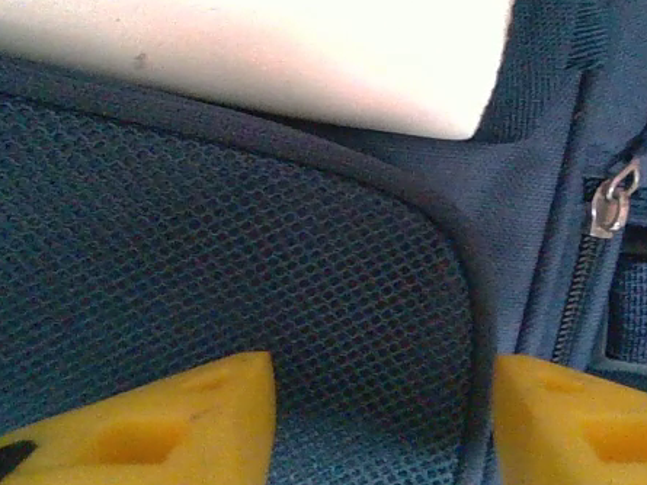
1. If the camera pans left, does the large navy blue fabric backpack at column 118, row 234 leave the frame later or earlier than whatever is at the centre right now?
later
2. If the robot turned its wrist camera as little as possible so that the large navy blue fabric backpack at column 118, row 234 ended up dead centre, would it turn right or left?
left
